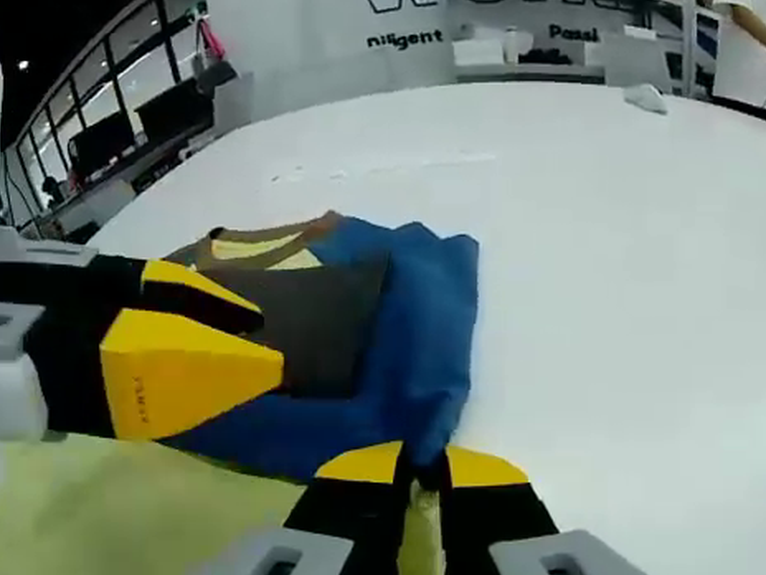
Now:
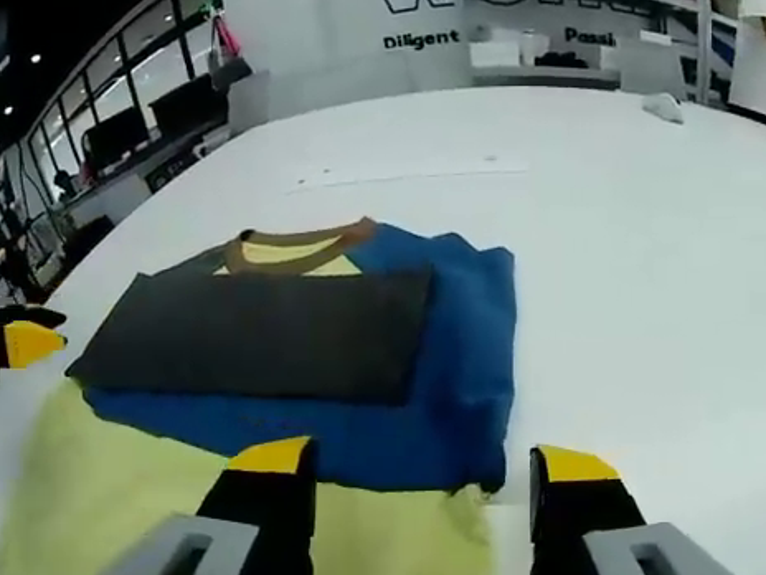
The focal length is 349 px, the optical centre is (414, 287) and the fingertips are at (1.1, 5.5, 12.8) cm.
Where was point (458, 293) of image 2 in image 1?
[414, 282]
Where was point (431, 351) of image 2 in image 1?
[382, 341]
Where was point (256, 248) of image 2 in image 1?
[225, 245]
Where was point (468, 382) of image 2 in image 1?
[418, 374]
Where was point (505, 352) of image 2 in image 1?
[462, 342]
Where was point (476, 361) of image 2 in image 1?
[428, 351]
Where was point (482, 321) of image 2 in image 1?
[438, 310]
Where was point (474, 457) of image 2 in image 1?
[420, 453]
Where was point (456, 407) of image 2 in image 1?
[405, 400]
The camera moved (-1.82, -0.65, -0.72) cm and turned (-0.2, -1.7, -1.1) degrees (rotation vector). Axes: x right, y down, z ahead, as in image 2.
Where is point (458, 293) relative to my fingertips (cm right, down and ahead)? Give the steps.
Match in image 1: (414, 282)
Lens distortion: small
With the camera's turn undone = (414, 282) rotated by (0.2, 1.7, 1.1) degrees = (424, 281)
Disparity in x = 424 − 458 = -34 px
Pixels from centre = 424 − 414 = 10 px
Depth = (focal length × move right − pixels from centre × move ahead) ÷ disparity = (349 × (-1.82) − 10 × (-0.72)) ÷ (-34) = (-635.18 − (-7.2)) ÷ (-34) = -627.98 ÷ (-34) = 18.5 cm
Right of the camera = (x − centre x) × depth ÷ focal length = (458 − 414) × 18.5 ÷ 349 = 2.3 cm
Down from the camera = (y − centre y) × depth ÷ focal length = (293 − 287) × 18.5 ÷ 349 = 0.3 cm
From the fingertips = (right, down, depth) − fingertips = (2.3, 0.3, 18.5) − (1.1, 5.5, 12.8) = (1.2, -5.2, 5.7) cm
If I closed now, would that point be between the fingertips? no
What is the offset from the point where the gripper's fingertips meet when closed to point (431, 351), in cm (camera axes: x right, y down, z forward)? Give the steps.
Match in image 1: (382, 341)
Lens distortion: small
With the camera's turn undone = (382, 341) rotated by (0.2, 1.7, 1.1) degrees = (391, 339)
Disparity in x = 391 − 431 = -40 px
Pixels from centre = 391 − 414 = -23 px
Depth = (focal length × move right − pixels from centre × move ahead) ÷ disparity = (349 × (-1.82) − (-23) × (-0.72)) ÷ (-40) = (-635.18 − 16.56) ÷ (-40) = -651.74 ÷ (-40) = 16.3 cm
Right of the camera = (x − centre x) × depth ÷ focal length = (431 − 414) × 16.3 ÷ 349 = 0.8 cm
Down from the camera = (y − centre y) × depth ÷ focal length = (351 − 287) × 16.3 ÷ 349 = 3.0 cm
From the fingertips = (right, down, depth) − fingertips = (0.8, 3.0, 16.3) − (1.1, 5.5, 12.8) = (-0.3, -2.5, 3.5) cm
If I closed now, would that point be between the fingertips? no
